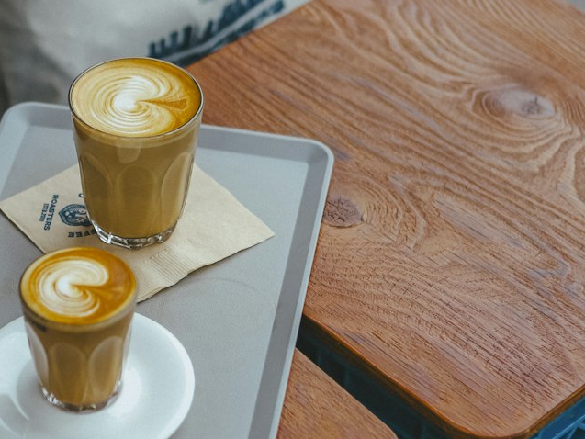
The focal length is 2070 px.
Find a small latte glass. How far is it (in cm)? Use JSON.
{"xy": [135, 147], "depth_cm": 103.4}
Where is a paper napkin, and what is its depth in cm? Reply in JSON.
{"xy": [151, 263], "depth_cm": 108.4}
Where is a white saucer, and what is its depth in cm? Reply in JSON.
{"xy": [83, 432], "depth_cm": 98.0}
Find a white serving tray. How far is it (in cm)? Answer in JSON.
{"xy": [193, 309], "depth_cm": 106.0}
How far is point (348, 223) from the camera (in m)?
1.12
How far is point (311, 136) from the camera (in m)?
1.19
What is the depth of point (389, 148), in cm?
117.7
